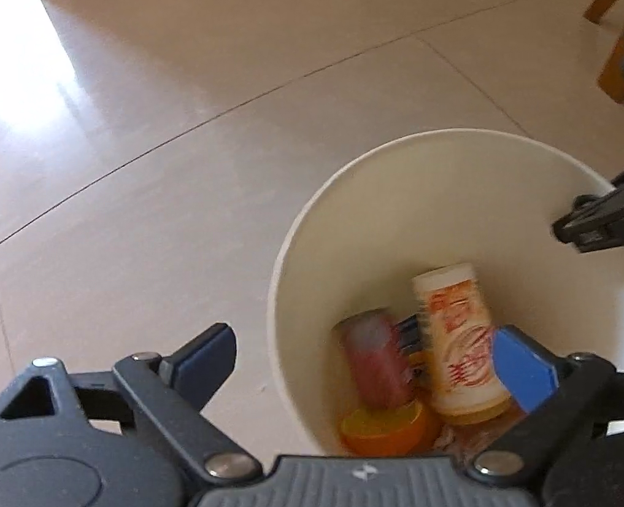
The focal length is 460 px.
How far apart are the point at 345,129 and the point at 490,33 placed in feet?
1.187

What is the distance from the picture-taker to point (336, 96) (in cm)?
65.9

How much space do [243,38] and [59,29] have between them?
463 millimetres

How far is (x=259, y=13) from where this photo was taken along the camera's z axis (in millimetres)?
760

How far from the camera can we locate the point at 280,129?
0.637m

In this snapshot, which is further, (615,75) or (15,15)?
(15,15)

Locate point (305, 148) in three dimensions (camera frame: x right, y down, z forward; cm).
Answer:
(-1.0, -14.4, 62.0)

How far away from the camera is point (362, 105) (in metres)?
0.648

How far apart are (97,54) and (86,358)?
1.879 feet

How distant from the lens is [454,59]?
27.02 inches

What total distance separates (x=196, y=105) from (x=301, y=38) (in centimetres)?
21.8

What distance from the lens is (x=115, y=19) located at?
0.796m

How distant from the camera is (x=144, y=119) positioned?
26.28 inches

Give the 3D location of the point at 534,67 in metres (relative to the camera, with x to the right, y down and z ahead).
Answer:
(0.381, -0.321, 0.679)

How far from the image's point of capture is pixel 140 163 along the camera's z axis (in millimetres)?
633

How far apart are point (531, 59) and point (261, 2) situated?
0.514 meters

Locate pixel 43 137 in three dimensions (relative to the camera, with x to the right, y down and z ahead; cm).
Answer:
(-47.1, -18.7, 67.7)

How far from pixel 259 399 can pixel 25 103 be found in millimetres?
700

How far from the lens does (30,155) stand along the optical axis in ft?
2.176
